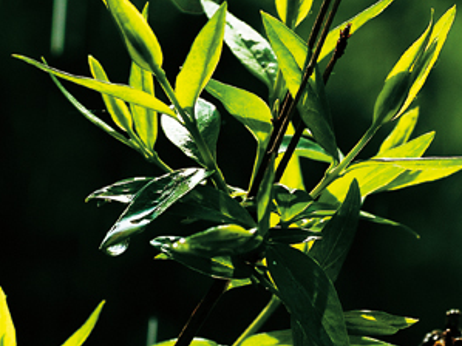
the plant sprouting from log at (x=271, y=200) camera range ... 7.8 in
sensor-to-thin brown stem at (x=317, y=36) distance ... 8.2 in
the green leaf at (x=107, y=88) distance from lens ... 7.5 in
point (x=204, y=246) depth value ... 7.1 in
